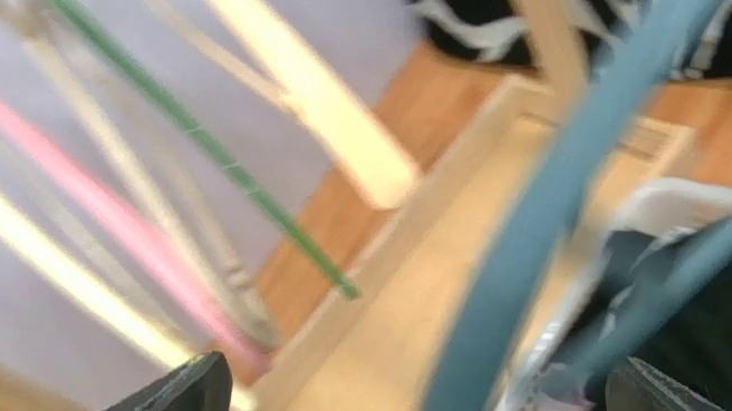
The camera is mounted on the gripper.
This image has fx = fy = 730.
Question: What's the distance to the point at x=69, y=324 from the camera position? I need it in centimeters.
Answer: 76.4 centimeters

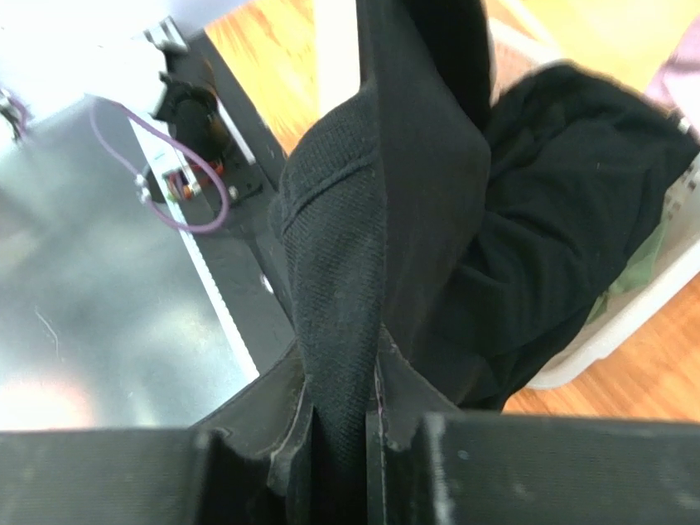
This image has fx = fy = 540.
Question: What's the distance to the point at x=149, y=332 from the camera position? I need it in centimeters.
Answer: 61.6 centimeters

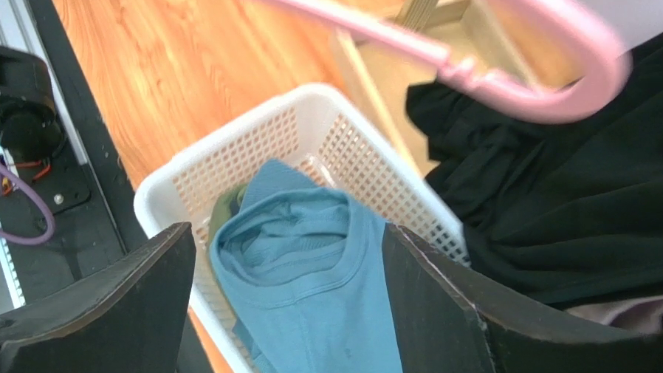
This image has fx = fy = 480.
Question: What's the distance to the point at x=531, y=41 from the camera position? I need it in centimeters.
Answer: 76.7 centimeters

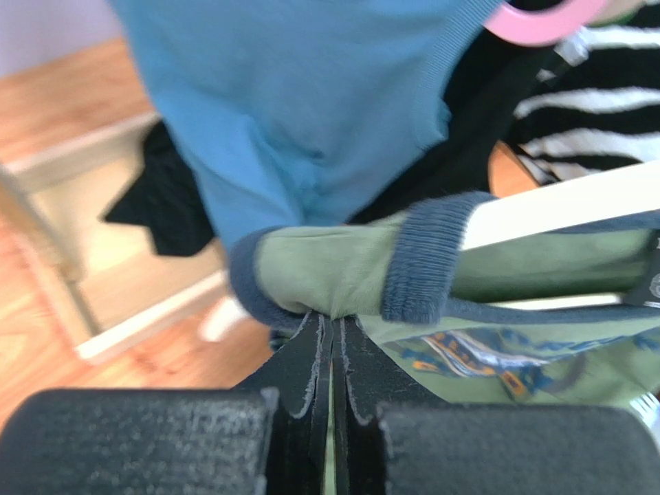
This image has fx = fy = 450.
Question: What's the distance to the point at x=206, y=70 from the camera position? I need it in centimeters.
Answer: 42.2 centimeters

